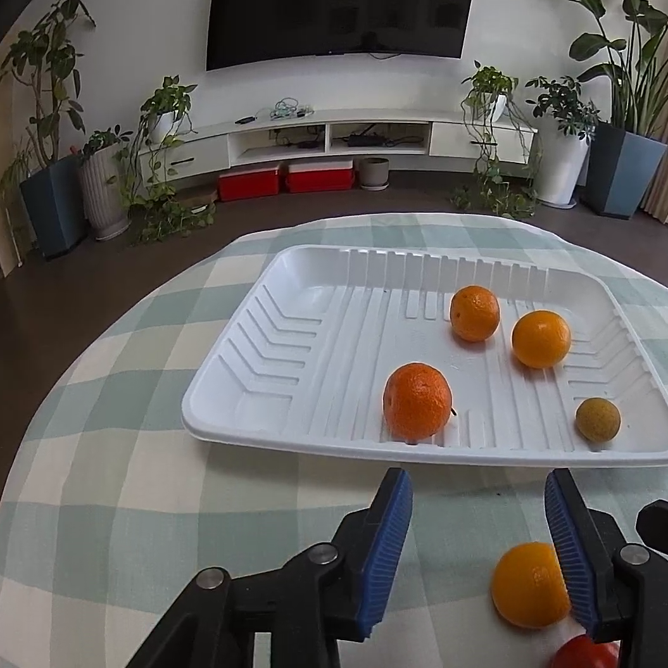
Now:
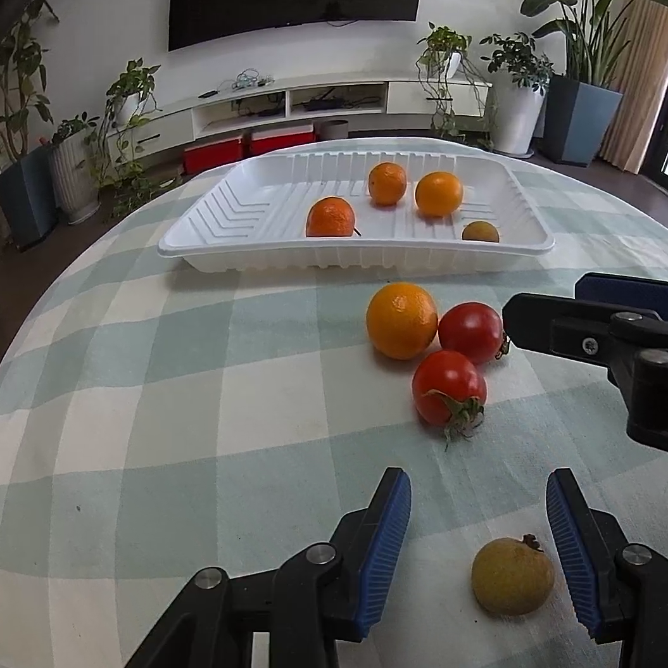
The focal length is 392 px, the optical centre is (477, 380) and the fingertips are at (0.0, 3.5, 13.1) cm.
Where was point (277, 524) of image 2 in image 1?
out of view
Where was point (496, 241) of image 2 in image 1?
[623, 440]
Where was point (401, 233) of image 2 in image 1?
[500, 399]
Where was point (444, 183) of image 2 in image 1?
[549, 330]
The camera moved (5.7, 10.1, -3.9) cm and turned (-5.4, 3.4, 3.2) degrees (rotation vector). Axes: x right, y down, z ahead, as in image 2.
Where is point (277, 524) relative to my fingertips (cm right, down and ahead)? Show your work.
Same point in image 1: out of view, so can't triangulate
Depth by eye ≈ 12.9 cm
Right of the camera ≈ -7.7 cm
Down from the camera ≈ 5.5 cm
From the fingertips = (right, down, depth) − fingertips = (-7.7, 5.5, 12.9) − (0.0, 3.5, 13.1) = (-7.7, 2.0, -0.2) cm
Between the fingers? no
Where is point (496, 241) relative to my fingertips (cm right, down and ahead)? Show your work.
Same point in image 1: (623, 440)
Lens distortion: small
With the camera's turn undone = (623, 440) rotated by (5.4, -3.4, -3.2) degrees = (598, 394)
Parallax in y = 394 − 241 = 153 px
Pixels from centre = 394 − 380 = 14 px
Depth = (focal length × move down − pixels from centre × move ahead) / parallax = (392 × 10.1 − 14 × (-3.9)) / 153 = (3959.2 − (-54.6)) / 153 = 4013.8 / 153 = 26.2 cm
Right of the camera ≈ 1.4 cm
Down from the camera ≈ -9.7 cm
From the fingertips = (right, down, depth) − fingertips = (1.4, -9.7, 26.2) − (0.0, 3.5, 13.1) = (1.4, -13.2, 13.1) cm
Between the fingers? no
